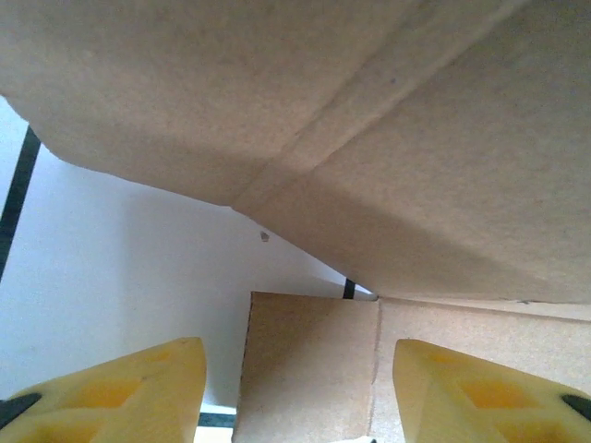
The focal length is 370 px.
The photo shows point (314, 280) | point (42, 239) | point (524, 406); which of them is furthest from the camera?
point (314, 280)

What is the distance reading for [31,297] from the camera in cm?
9.4

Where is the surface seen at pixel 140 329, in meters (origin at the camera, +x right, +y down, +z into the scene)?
(-0.043, 0.030, 0.102)

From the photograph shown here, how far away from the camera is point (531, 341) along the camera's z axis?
0.14 m

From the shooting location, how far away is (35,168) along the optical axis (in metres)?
0.10

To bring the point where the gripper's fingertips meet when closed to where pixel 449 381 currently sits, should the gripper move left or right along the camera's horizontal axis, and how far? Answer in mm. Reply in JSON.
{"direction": "right", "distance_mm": 28}

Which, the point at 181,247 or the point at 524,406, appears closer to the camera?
the point at 524,406

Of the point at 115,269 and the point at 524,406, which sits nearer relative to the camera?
the point at 524,406

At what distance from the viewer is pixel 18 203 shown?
0.09 metres

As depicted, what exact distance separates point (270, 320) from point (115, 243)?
5.0 centimetres

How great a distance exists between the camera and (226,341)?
0.11m

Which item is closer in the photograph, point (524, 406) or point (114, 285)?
point (524, 406)

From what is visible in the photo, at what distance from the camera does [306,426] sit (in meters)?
0.11

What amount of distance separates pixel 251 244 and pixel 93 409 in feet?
0.20

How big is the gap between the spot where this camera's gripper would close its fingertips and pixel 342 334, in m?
0.03

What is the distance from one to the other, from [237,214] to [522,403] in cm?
8.3

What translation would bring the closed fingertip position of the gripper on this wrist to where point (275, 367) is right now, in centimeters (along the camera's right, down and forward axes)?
(-0.7, 1.0, 1.7)

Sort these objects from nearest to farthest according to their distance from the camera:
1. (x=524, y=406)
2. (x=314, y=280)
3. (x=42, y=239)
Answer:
1. (x=524, y=406)
2. (x=42, y=239)
3. (x=314, y=280)

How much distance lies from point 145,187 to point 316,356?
7.3 centimetres

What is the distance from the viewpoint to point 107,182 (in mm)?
101

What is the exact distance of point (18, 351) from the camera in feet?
0.30

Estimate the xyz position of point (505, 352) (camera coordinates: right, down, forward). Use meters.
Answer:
(0.082, 0.050, 0.140)

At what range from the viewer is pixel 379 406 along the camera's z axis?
0.398 ft

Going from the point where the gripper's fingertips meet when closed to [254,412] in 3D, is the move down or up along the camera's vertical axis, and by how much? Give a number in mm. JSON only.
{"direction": "down", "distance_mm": 22}

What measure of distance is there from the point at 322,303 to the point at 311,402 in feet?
0.10

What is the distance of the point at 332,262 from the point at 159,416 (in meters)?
0.06

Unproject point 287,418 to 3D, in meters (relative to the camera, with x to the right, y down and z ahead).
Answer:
(-0.002, 0.060, 0.111)
